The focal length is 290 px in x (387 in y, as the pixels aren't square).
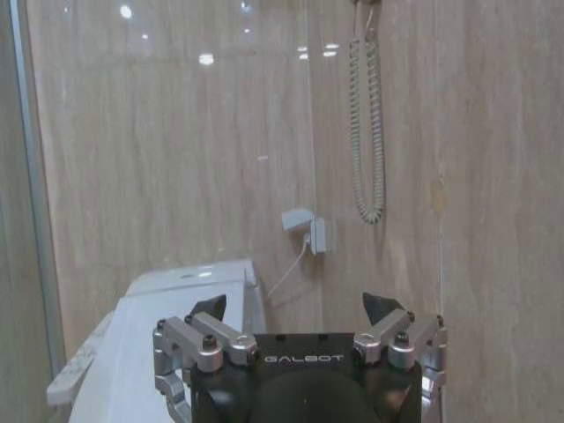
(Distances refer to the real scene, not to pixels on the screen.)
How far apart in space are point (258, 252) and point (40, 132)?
2.547 ft

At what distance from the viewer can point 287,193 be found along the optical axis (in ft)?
3.300

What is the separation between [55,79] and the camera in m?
0.923

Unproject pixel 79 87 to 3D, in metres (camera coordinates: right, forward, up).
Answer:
(-0.674, 0.930, 0.315)

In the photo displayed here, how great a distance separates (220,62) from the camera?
3.145 ft

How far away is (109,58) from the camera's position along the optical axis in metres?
0.932

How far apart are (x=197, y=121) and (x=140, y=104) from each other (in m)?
0.191

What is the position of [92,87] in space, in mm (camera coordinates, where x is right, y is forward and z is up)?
(-635, 933, 316)

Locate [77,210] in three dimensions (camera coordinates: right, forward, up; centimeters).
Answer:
(-69.2, 94.7, 1.3)

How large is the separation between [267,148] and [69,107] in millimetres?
660

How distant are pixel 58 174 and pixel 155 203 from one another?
0.322 metres

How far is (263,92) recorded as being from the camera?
0.976 meters

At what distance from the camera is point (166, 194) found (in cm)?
96.3

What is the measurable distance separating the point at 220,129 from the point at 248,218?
0.809ft

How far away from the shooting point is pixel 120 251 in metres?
0.959

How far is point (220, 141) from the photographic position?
3.194 feet

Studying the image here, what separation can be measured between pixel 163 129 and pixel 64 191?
0.362 m

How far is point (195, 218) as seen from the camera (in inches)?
38.48
